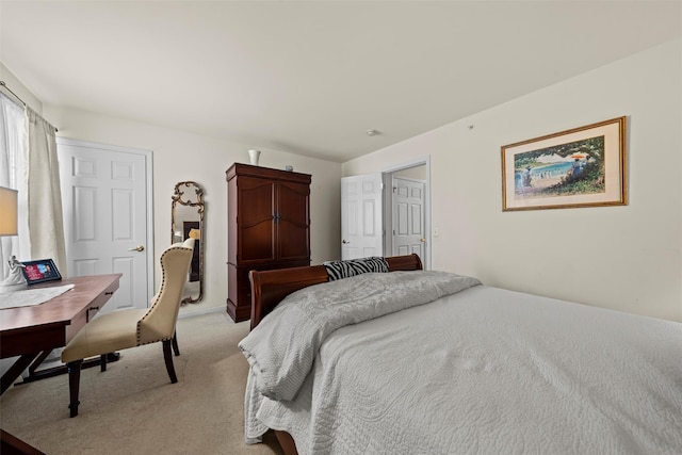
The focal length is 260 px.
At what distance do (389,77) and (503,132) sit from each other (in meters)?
1.36

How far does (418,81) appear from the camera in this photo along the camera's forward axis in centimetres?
223

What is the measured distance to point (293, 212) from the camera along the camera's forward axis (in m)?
3.70

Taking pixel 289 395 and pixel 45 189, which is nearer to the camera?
pixel 289 395

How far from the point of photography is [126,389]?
1.85m

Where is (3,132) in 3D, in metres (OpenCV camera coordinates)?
(-2.58, -0.73, 1.96)

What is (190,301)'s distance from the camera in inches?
132

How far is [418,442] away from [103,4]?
2513 millimetres

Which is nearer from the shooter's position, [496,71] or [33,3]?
[33,3]

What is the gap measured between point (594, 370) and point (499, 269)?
6.45 ft

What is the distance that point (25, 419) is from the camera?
1.55 m

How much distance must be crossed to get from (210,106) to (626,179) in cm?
368

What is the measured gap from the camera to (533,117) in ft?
7.89

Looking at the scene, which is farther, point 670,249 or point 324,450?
point 670,249

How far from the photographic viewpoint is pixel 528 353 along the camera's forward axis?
0.97 meters

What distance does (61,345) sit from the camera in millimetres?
1148

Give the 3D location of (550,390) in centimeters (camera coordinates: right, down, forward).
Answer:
(62, 48, 75)

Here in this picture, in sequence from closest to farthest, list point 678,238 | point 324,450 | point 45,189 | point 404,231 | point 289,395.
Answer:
point 324,450, point 289,395, point 678,238, point 45,189, point 404,231

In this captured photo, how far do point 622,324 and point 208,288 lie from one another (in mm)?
3923

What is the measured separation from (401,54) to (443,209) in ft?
6.13

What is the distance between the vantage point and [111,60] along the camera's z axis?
1.91m

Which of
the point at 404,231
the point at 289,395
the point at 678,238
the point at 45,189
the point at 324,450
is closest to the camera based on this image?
the point at 324,450

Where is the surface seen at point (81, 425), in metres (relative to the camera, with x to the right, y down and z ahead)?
(-1.54, 1.17, 1.51)
